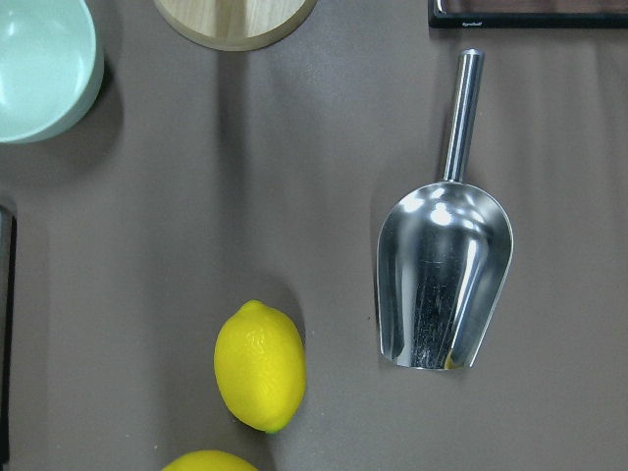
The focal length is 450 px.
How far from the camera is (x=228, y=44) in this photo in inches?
14.59

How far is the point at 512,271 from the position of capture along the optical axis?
36.4cm

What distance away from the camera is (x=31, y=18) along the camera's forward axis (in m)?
0.362

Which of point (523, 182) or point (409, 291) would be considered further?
point (523, 182)

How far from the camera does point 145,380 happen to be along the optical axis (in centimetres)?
36.1

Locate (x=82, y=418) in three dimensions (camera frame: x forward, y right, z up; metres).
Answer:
(0.359, -0.184, -0.147)

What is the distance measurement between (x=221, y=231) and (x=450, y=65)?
23.2 cm

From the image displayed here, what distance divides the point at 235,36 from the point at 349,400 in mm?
306

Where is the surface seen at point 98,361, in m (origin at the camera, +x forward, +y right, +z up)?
(0.362, -0.173, -0.102)

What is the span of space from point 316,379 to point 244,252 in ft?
0.380

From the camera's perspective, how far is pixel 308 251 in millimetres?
366

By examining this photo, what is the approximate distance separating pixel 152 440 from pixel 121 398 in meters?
0.041

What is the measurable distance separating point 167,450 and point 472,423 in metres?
0.242

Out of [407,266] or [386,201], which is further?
[386,201]

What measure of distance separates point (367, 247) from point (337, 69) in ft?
0.489

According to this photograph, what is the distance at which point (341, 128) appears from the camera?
1.218 feet

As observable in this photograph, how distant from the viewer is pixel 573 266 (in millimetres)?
364

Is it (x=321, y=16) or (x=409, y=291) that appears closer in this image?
(x=409, y=291)

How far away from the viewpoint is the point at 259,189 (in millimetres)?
369

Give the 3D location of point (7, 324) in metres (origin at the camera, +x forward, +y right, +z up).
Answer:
(0.363, -0.247, -0.073)

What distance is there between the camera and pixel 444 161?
335 millimetres
